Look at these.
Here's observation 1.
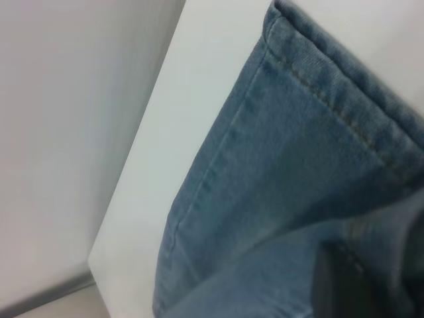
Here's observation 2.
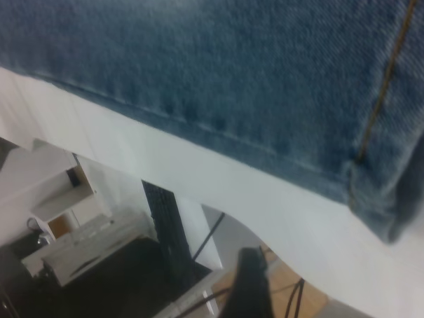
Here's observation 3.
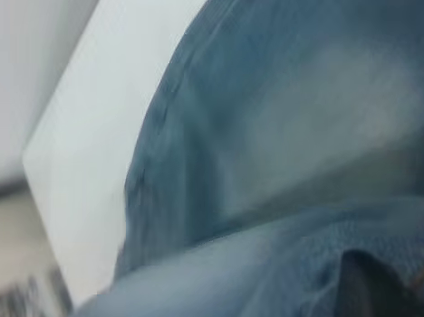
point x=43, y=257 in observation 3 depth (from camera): 38.6 inches
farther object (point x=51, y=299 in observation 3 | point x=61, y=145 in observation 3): point x=51, y=299 in observation 3
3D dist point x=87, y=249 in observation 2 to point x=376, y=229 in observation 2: 52.4 inches
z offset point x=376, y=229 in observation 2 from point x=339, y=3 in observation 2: 1.1 inches
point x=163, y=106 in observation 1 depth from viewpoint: 13.0 inches
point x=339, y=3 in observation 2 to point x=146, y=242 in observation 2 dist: 52.1 inches
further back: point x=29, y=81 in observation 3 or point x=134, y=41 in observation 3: point x=29, y=81 in observation 3
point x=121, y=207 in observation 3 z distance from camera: 23.1 inches
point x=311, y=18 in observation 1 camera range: 7.2 inches
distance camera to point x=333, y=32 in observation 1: 6.8 inches
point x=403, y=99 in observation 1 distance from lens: 6.2 inches
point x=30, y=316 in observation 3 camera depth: 81.8 inches
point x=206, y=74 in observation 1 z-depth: 10.3 inches
